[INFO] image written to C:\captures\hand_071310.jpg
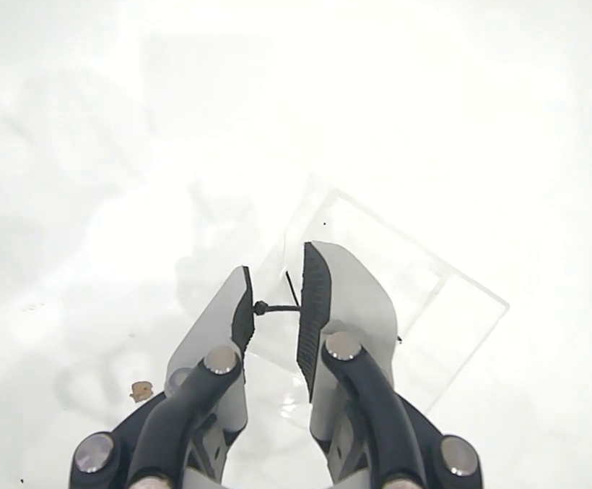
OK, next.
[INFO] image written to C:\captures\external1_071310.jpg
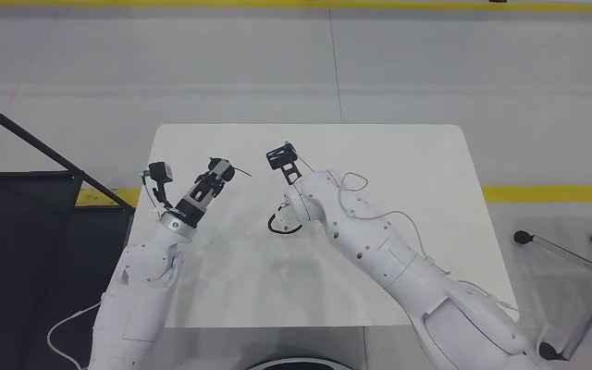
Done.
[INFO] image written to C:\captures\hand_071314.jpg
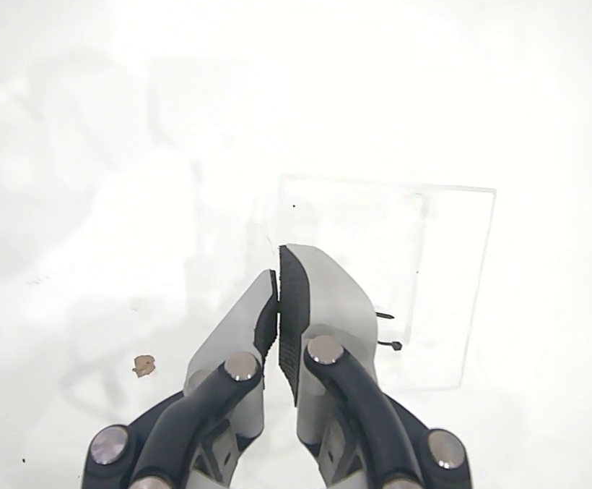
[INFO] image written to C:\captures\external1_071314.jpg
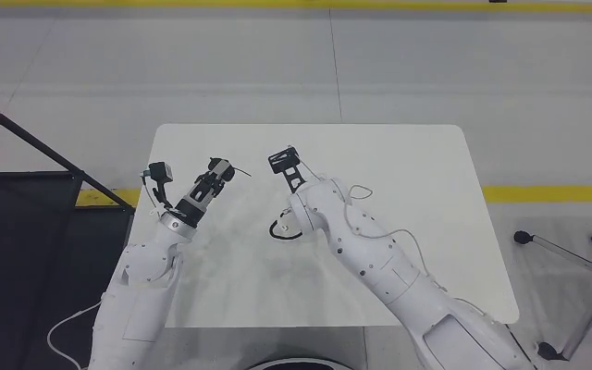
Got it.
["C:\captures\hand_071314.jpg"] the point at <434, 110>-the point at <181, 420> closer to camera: the point at <181, 420>
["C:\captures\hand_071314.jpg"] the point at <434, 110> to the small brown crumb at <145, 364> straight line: 20.8 cm
